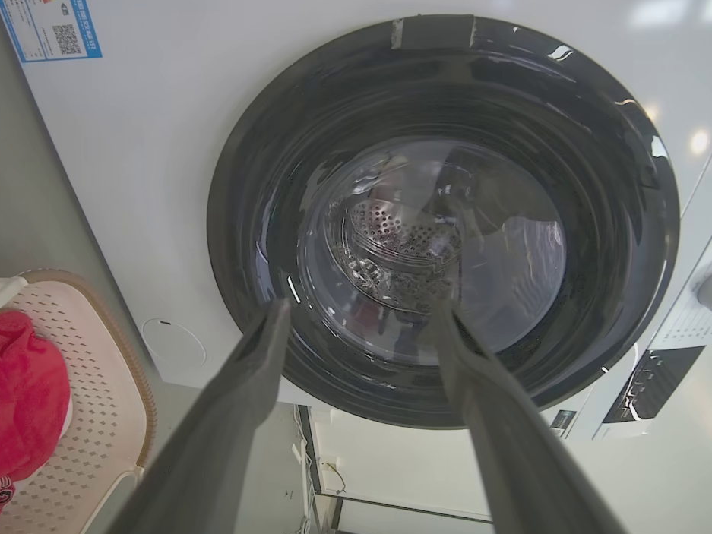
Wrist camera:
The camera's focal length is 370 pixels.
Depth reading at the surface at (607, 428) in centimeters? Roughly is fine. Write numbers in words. fifty-three centimetres
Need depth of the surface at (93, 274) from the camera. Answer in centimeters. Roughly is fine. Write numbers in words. fifty centimetres
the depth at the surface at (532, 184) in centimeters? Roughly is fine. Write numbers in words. thirty-three centimetres
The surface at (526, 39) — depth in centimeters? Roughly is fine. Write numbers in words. twenty-five centimetres
